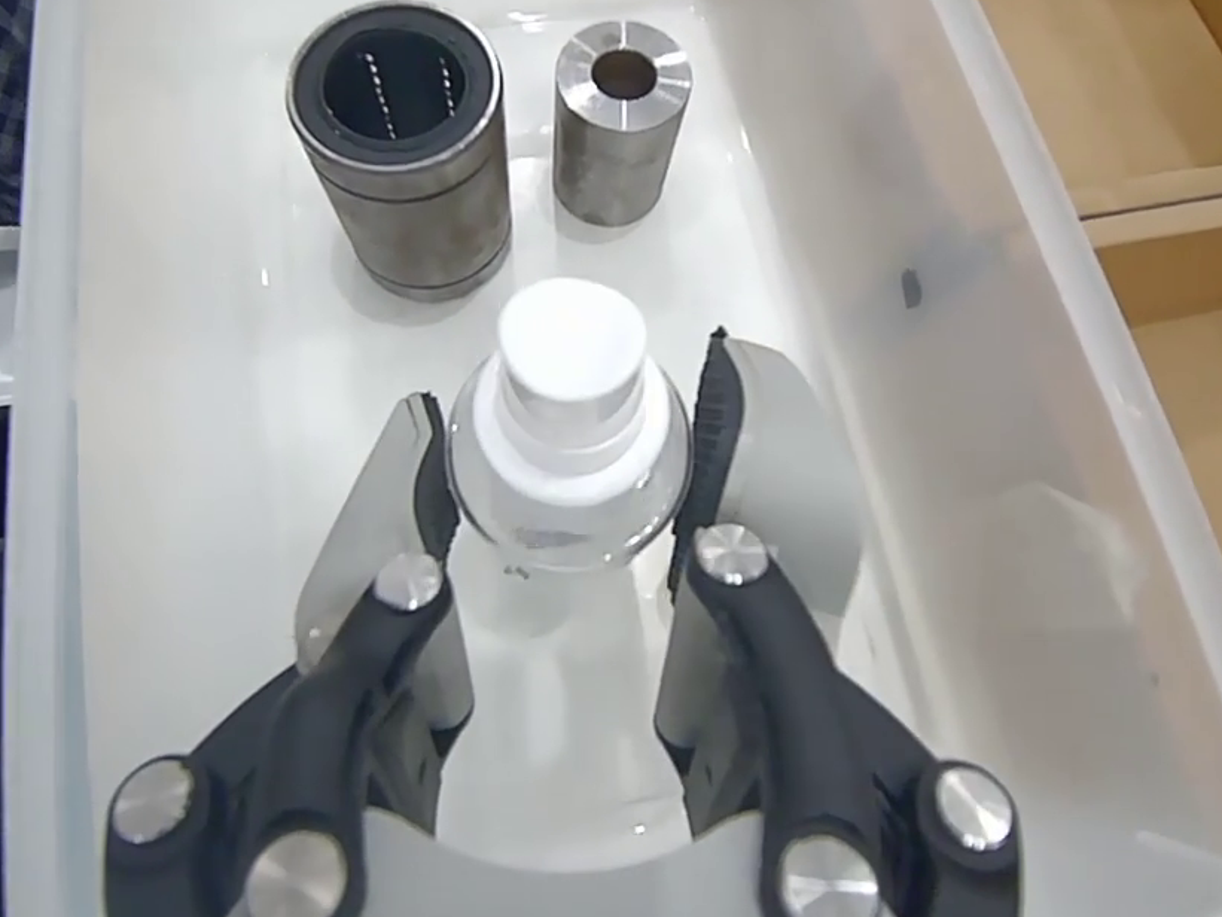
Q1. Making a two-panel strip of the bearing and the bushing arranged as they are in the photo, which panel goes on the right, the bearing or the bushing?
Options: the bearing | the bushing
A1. the bushing

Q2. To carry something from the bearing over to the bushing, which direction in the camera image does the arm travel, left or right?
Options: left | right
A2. right

